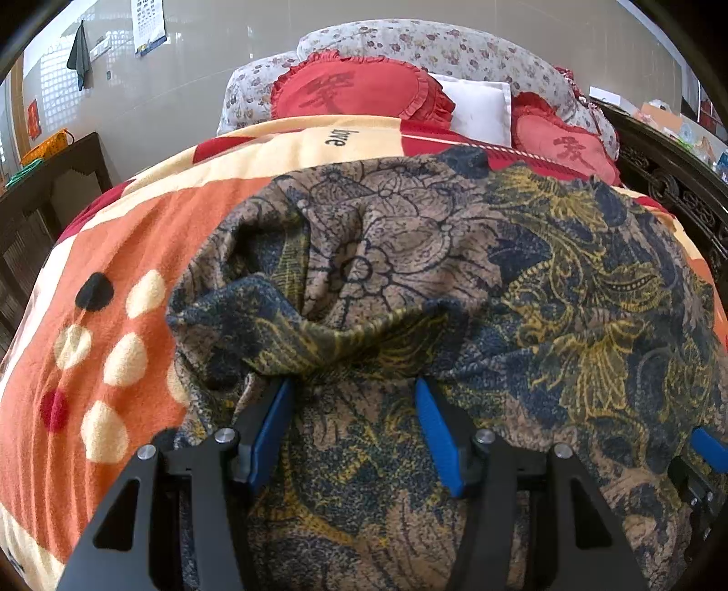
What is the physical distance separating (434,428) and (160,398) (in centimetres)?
11.2

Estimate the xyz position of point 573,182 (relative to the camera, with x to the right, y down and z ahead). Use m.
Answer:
(0.162, -0.094, 0.140)

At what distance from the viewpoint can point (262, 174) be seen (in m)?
0.17

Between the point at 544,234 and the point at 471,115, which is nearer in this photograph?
the point at 544,234

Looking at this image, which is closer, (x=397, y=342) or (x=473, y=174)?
(x=397, y=342)

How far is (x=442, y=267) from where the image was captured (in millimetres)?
113

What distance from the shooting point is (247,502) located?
61mm

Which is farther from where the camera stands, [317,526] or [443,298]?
[443,298]

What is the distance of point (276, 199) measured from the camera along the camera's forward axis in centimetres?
11.7

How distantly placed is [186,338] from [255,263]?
0.140 ft

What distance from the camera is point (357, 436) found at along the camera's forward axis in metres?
0.09

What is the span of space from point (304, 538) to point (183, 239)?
15.8 cm

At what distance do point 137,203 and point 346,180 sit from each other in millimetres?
192

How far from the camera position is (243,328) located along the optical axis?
95mm

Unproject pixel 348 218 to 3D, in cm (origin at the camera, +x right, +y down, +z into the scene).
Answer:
(-0.2, -4.1, 11.9)

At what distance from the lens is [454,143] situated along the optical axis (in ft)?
0.77

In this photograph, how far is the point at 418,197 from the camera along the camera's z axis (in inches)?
5.05
